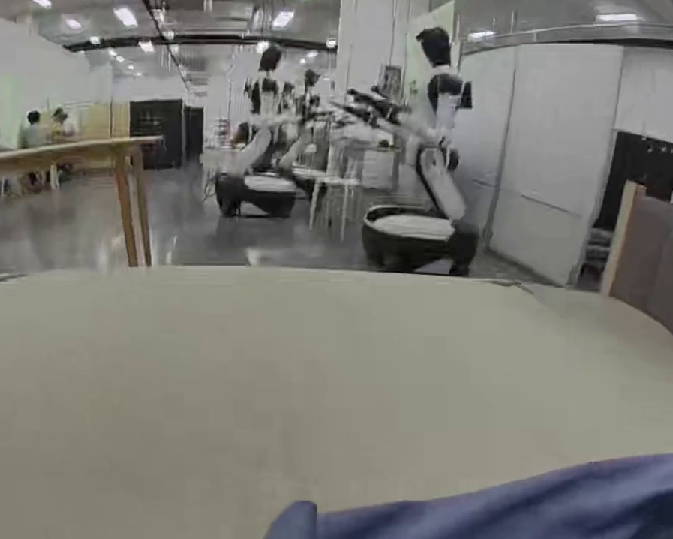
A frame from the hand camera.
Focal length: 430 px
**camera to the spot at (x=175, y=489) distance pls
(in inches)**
12.8 in

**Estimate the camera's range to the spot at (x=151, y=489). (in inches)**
12.7 in

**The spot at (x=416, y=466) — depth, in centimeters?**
40.2 cm

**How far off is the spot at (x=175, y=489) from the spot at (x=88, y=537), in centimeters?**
9.2 cm

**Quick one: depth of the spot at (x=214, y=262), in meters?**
2.561 m

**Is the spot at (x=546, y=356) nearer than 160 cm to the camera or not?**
Yes

